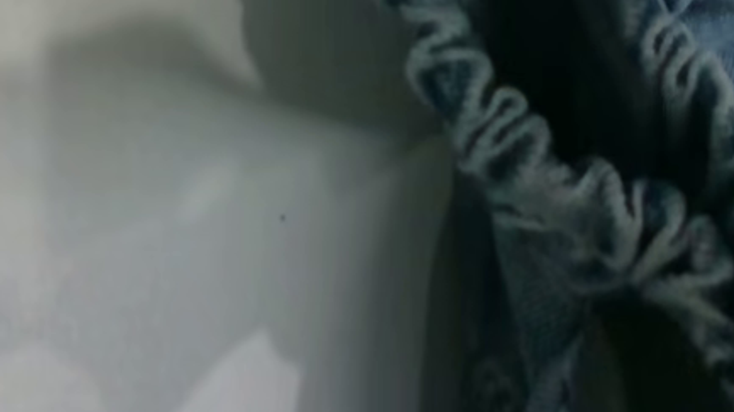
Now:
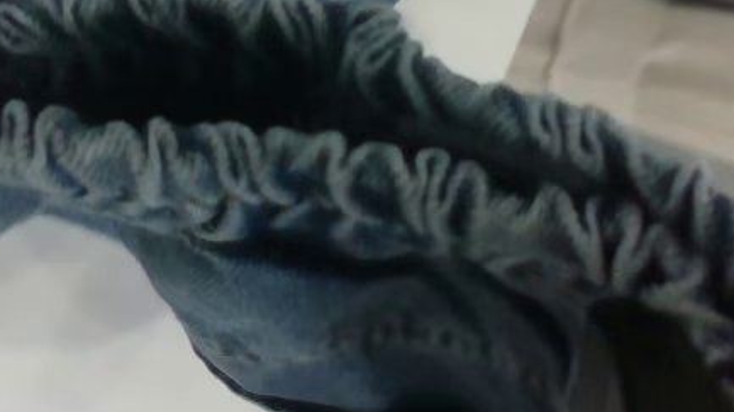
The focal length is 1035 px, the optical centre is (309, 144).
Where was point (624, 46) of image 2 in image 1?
out of view
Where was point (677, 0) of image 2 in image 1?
out of view
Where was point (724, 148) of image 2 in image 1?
out of view
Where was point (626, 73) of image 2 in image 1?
out of view
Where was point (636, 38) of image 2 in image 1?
out of view
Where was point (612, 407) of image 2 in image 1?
on the gripper
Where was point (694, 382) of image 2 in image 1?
on the gripper
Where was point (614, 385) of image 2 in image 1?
on the gripper
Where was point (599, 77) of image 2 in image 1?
out of view
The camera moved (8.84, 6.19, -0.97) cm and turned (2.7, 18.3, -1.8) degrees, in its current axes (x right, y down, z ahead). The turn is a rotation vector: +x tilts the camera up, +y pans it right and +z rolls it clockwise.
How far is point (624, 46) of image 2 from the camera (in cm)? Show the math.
Match in image 1: out of view, so can't triangulate
Depth by eye ≈ 126.2 cm
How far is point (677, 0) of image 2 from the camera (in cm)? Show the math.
Match in image 1: out of view, so can't triangulate
Depth by eye ≈ 125.3 cm
